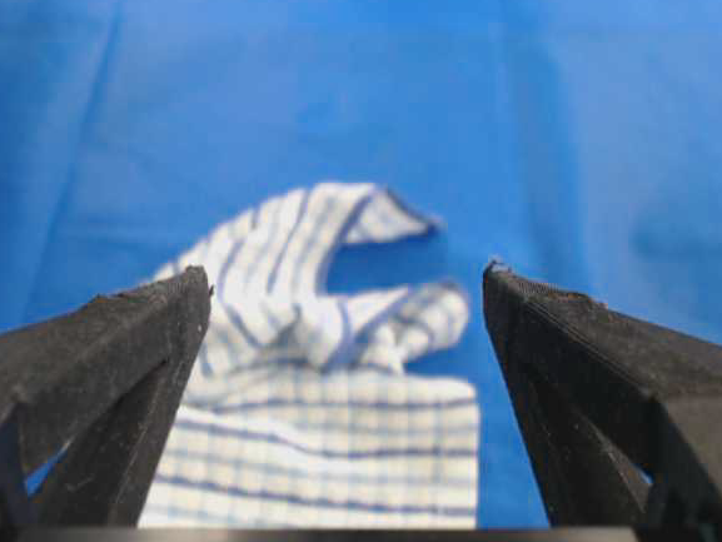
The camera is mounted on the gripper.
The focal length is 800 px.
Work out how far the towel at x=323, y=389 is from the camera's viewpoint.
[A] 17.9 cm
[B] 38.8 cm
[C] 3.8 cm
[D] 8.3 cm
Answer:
B
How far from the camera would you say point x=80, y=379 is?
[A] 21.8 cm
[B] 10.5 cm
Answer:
B
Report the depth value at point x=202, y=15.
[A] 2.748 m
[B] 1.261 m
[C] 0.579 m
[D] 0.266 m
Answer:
C
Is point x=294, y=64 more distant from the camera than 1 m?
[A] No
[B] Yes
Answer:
A
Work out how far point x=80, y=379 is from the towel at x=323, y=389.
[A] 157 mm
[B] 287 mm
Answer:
B
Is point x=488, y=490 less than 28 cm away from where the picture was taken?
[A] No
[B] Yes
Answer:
A
